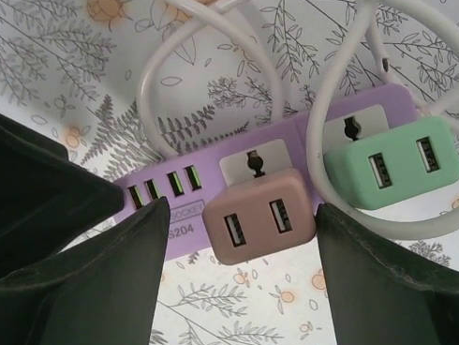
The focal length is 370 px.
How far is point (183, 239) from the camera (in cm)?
18.6
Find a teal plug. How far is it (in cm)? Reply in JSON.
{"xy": [387, 168], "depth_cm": 13.3}
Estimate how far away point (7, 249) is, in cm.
13.7
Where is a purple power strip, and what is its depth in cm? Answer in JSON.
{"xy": [186, 237], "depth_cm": 18.6}
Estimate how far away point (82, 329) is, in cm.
7.2
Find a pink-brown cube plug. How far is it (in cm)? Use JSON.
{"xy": [261, 217], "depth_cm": 13.4}
